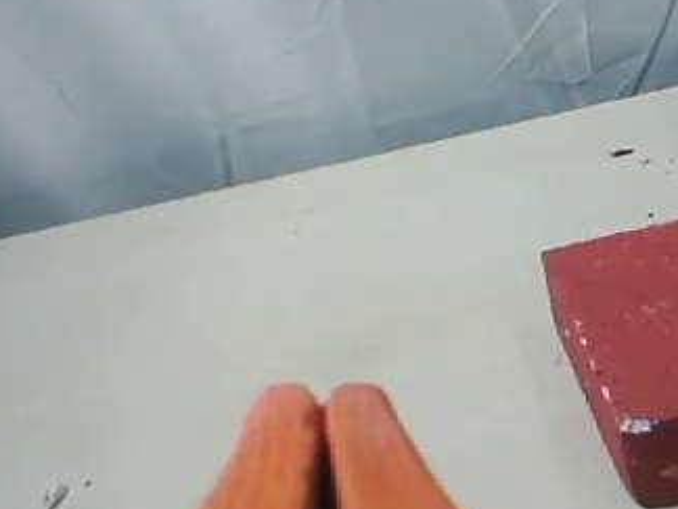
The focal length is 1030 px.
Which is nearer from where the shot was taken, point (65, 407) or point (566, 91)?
point (65, 407)

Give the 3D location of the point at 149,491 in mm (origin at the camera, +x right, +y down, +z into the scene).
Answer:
(-90, 111, 494)

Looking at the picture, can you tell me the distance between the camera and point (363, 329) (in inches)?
21.84

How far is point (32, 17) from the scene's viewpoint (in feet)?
2.25

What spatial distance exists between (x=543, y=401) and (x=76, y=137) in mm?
409

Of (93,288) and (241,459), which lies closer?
(241,459)

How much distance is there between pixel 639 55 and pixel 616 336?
1.140 feet

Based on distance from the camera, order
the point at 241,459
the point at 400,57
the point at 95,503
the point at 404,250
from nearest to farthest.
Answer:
the point at 241,459 < the point at 95,503 < the point at 404,250 < the point at 400,57

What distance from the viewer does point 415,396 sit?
1.657 ft

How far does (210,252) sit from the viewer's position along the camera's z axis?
652 millimetres

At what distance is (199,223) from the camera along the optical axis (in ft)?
2.24

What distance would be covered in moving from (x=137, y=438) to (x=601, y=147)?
0.33 m

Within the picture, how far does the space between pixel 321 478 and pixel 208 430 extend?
1.417 ft

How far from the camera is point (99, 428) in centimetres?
53.8

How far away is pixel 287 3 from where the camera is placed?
0.68 meters

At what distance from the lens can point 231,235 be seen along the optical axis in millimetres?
662

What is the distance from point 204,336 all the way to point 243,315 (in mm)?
26

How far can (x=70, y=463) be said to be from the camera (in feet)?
1.71

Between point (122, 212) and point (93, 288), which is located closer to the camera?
point (93, 288)

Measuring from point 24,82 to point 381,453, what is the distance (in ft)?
2.20

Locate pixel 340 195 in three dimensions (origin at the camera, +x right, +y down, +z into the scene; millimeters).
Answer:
(1, -38, 673)

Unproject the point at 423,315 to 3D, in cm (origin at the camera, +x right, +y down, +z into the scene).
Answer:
(4.5, 3.2, 55.5)

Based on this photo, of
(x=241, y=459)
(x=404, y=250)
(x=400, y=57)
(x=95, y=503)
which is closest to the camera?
(x=241, y=459)
